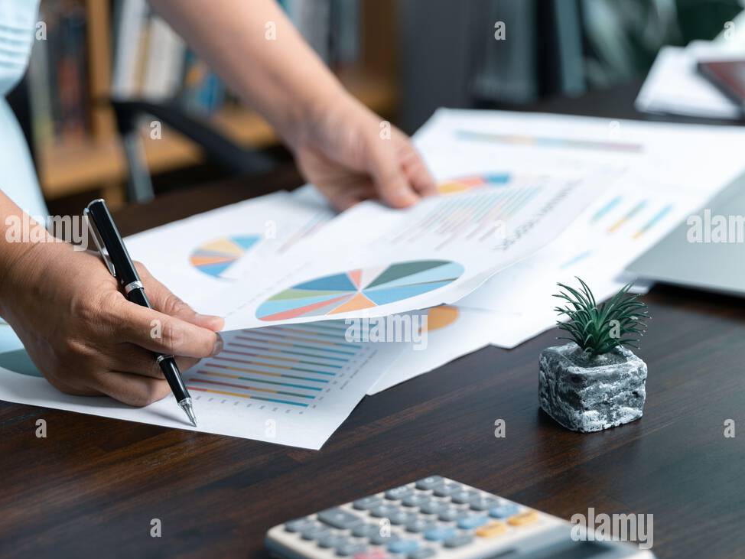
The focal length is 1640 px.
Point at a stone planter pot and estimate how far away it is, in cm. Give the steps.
Pixel: (591, 387)
Opposite edges: (538, 381), (644, 391)
Size in the image = sqrt((644 - 538)^2 + (391 - 381)^2) = 106 px
Physical size: about 5.5 cm
Distance from the camera = focal length * physical size / size in the image = 1640 * 5.5 / 106 = 85.1 cm
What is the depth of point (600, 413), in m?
0.853
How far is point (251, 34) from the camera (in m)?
1.249
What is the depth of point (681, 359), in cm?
93.2
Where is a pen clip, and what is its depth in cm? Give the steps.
Pixel: (99, 242)
Opposite edges: (86, 207), (115, 277)
Size in the image = sqrt((115 - 86)^2 + (277 - 207)^2) = 76 px
Physical size: about 4.2 cm
Distance from the camera = focal length * physical size / size in the image = 1640 * 4.2 / 76 = 90.6 cm
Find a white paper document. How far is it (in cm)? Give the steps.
Pixel: (398, 254)
Opposite edges: (200, 310), (605, 186)
Size in the image = sqrt((605 - 200)^2 + (310 - 186)^2) = 424 px
Physical size: about 25.4 cm
Distance from the camera = focal length * physical size / size in the image = 1640 * 25.4 / 424 = 98.2 cm
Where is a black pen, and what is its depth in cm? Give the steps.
Pixel: (133, 290)
Opposite edges: (91, 202), (194, 424)
Size in the image = sqrt((194 - 91)^2 + (424 - 202)^2) = 245 px
Physical size: about 13.5 cm
Distance from the camera = focal length * physical size / size in the image = 1640 * 13.5 / 245 = 90.4 cm
